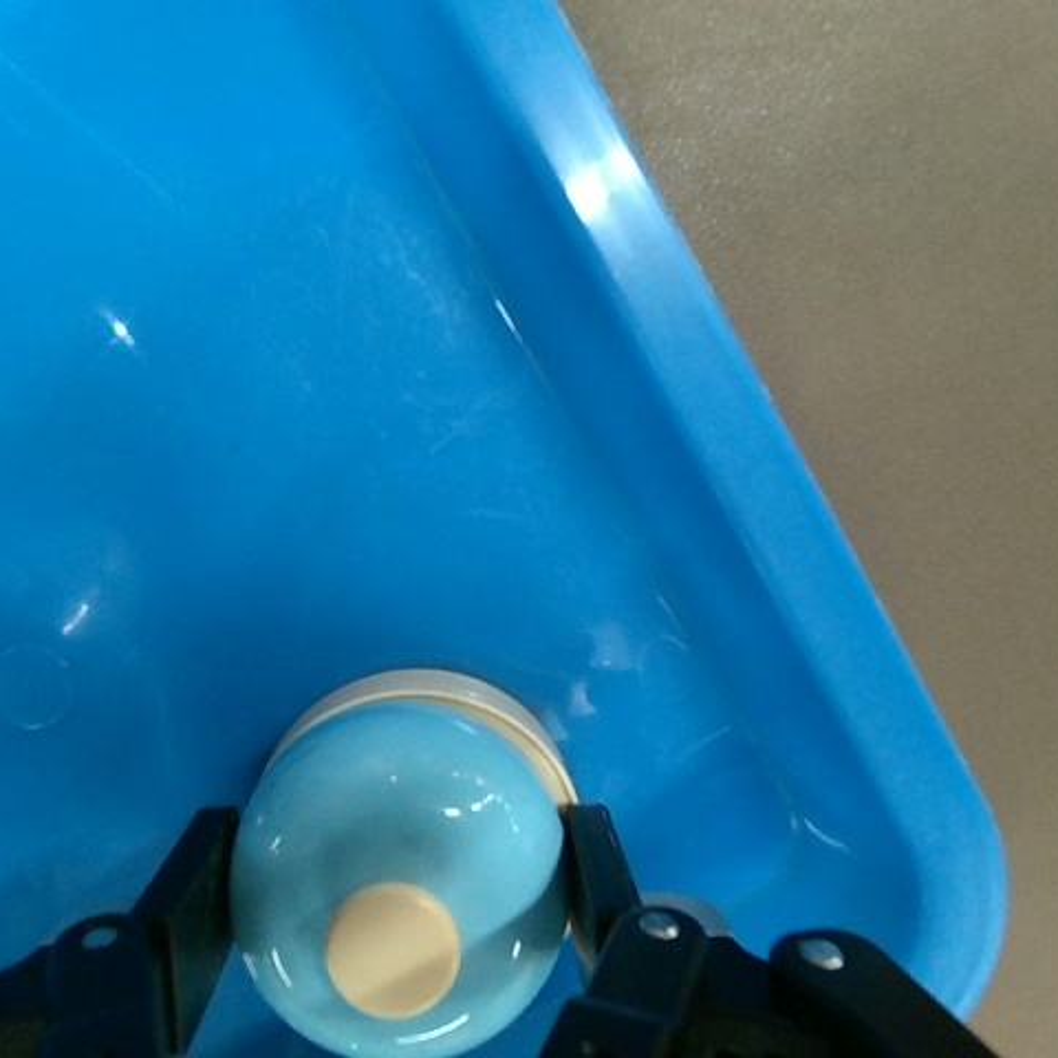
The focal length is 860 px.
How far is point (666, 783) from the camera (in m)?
0.17
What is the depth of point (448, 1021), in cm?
12.7
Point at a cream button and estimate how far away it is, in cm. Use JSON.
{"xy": [395, 955], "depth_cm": 12.1}
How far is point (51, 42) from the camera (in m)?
0.15
